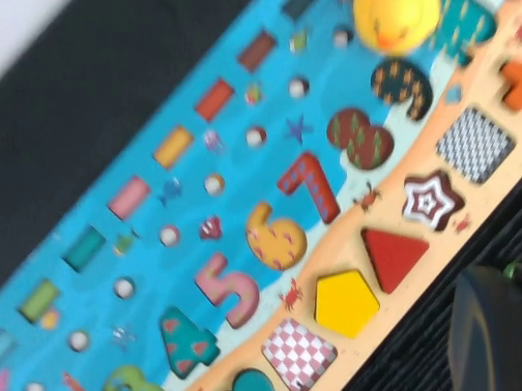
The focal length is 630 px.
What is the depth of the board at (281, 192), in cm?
34.2
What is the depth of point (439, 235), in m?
0.334
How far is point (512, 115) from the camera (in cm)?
34.4
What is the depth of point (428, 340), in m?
0.327
